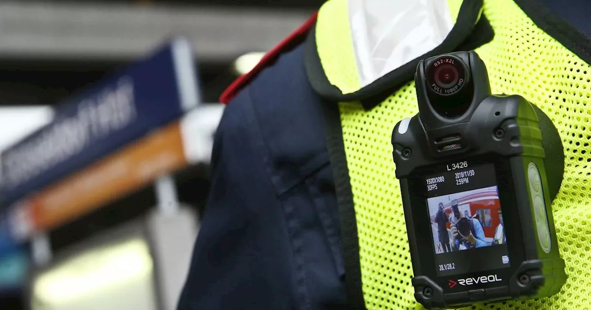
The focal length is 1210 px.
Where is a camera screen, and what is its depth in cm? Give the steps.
Pixel: (466, 219)
Edge pixels: (458, 163), (473, 271)
Size in the image = √((473 - 458)² + (271 - 163)²) = 109 px
Physical size ≈ 4.2 cm
Depth = focal length · physical size / size in the image = 1210 · 4.2 / 109 = 46.6 cm
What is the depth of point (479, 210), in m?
0.465
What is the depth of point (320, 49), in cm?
56.2
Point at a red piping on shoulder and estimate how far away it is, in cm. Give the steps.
Pixel: (269, 59)
Edge pixels: (220, 101), (316, 14)
Size in the image = √((316 - 220)² + (101 - 14)²) = 130 px
Physical size ≈ 6.5 cm
Depth = focal length · physical size / size in the image = 1210 · 6.5 / 130 = 60.5 cm
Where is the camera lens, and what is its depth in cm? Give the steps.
Pixel: (446, 75)
Edge pixels: (428, 81), (465, 68)
Size in the image = √((465 - 428)² + (81 - 68)²) = 39 px
Physical size ≈ 1.5 cm
Depth = focal length · physical size / size in the image = 1210 · 1.5 / 39 = 46.5 cm
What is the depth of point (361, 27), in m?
0.563
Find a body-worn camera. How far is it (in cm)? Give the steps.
Pixel: (477, 189)
Edge pixels: (455, 53), (495, 301)
Size in the image = √((495 - 455)² + (301 - 53)²) = 251 px
Physical size ≈ 9.6 cm
Depth = focal length · physical size / size in the image = 1210 · 9.6 / 251 = 46.3 cm
